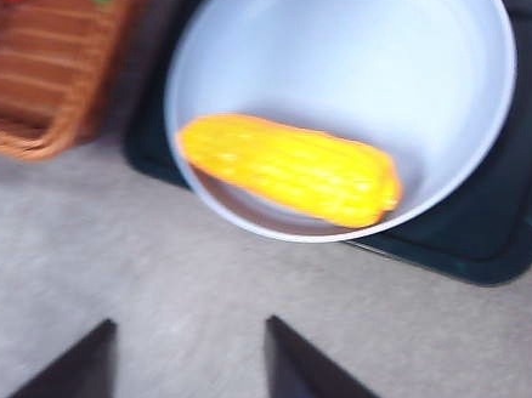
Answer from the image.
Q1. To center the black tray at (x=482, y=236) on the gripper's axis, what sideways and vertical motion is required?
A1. It's 15.3 centimeters to the right and 4.8 centimeters down.

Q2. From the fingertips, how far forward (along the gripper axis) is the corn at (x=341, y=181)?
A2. Still 15.8 centimeters.

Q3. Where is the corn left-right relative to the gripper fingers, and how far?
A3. 7.7 centimeters to the right, more or less.

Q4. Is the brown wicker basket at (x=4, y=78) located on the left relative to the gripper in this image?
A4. yes

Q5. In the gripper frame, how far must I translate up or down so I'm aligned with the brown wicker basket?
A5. Go 0.2 centimeters up.

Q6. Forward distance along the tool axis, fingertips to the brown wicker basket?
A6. 37.3 centimeters more.

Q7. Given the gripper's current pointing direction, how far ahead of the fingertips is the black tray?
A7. 15.7 centimeters ahead.

